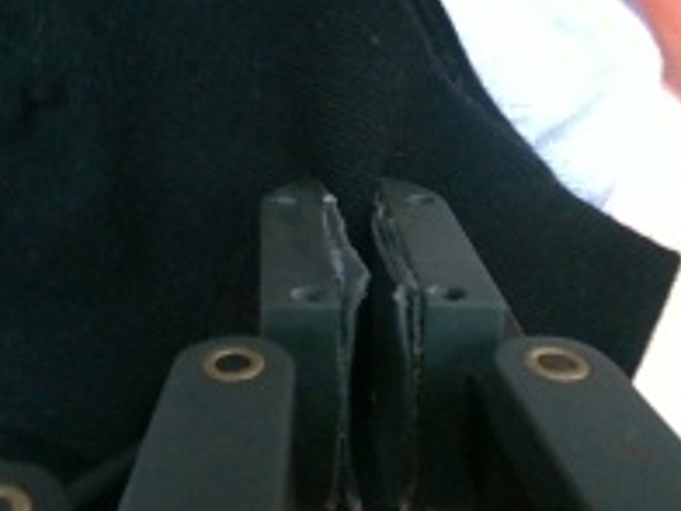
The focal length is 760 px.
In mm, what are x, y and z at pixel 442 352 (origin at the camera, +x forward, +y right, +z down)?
(79, 10, 10)

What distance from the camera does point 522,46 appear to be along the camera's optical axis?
150mm

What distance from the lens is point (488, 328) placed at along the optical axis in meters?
0.078

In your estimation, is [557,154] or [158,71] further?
[557,154]

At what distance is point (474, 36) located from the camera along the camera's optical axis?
0.151m

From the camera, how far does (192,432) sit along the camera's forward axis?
0.062m

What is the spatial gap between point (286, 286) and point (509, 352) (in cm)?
2.3

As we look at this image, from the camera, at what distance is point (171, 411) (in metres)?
0.064

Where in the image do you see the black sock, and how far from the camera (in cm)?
[137, 109], 11.6 cm

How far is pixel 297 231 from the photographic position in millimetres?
93

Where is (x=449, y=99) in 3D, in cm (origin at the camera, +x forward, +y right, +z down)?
(12.5, 1.8, -2.6)

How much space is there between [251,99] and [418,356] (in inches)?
2.24

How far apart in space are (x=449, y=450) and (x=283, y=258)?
0.027m

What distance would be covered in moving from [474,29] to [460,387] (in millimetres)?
93

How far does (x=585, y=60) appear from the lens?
149mm

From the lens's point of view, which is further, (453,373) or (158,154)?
(158,154)

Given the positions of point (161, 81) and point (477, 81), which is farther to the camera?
point (477, 81)

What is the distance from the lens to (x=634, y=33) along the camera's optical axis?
0.149m
